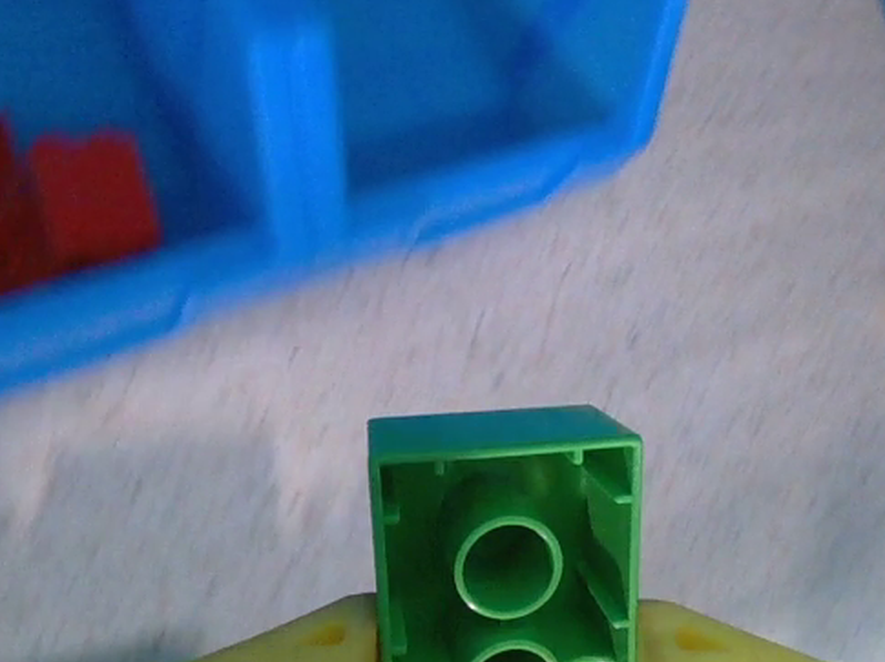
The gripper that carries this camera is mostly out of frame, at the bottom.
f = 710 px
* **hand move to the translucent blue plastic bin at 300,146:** Left 5.9 centimeters, up 4.2 centimeters, forward 13.6 centimeters
